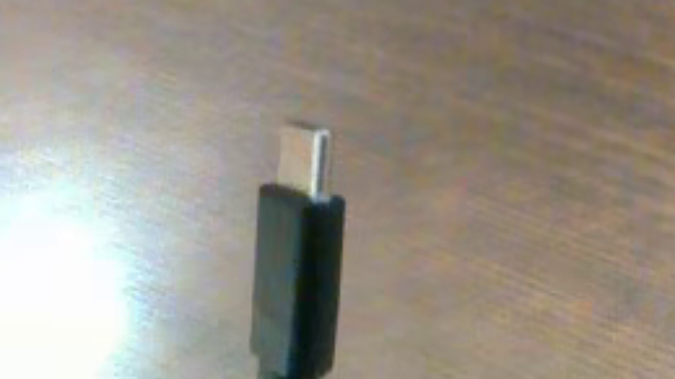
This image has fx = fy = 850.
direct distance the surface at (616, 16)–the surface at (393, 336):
0.069 m.
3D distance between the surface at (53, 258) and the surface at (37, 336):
0.021 m.
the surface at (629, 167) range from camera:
0.137 m.
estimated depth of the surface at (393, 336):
0.160 m.
